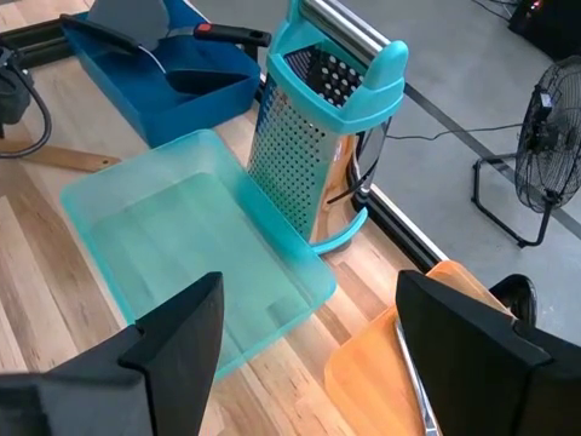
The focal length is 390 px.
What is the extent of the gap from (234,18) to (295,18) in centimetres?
209.5

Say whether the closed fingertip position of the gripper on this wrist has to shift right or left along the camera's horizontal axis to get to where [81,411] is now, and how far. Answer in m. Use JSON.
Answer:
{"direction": "left", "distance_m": 0.030}

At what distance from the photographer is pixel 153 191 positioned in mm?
492

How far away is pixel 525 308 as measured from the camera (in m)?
0.420

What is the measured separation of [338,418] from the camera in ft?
1.243

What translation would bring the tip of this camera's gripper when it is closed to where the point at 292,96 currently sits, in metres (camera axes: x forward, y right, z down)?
(0.225, -0.006, -0.123)

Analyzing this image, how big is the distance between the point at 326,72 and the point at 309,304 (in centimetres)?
24.5

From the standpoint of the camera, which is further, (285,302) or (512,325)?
(285,302)

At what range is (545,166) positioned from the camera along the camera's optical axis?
142.0cm

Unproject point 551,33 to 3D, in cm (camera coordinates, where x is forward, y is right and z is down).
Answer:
(242.2, 160.0, -113.6)

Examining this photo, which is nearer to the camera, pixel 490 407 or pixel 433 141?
pixel 490 407

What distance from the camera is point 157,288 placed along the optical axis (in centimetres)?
42.5

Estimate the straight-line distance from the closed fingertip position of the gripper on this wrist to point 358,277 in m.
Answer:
0.365

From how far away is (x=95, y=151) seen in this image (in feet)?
1.686

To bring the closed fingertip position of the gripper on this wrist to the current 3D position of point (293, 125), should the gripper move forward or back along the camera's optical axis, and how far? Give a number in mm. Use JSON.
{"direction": "forward", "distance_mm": 247}

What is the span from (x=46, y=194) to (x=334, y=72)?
37.3 cm

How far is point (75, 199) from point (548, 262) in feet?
5.680

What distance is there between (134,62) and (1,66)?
0.821 feet

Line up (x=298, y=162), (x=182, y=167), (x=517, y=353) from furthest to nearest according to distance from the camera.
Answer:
(x=182, y=167) → (x=298, y=162) → (x=517, y=353)

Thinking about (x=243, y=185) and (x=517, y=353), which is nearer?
(x=517, y=353)

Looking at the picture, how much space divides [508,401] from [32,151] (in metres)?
0.575

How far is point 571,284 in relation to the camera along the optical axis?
1541mm

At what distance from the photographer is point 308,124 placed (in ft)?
1.116

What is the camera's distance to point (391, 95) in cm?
31.6

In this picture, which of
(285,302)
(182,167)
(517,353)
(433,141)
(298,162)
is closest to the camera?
(517,353)

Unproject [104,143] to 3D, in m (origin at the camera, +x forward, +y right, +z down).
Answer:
(0.524, -0.254, -0.102)

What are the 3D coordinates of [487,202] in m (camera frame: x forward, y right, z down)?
(1.714, 0.851, -0.066)
